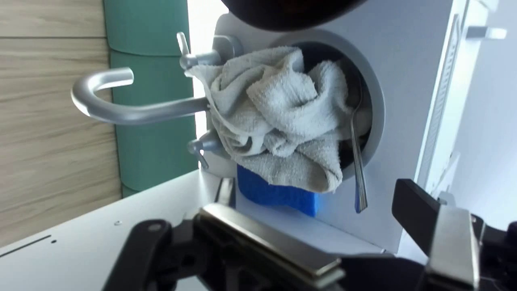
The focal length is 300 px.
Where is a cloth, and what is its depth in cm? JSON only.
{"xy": [280, 111], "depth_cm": 26.8}
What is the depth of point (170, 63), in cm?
141.3
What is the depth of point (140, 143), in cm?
147.7
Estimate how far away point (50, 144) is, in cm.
133.8
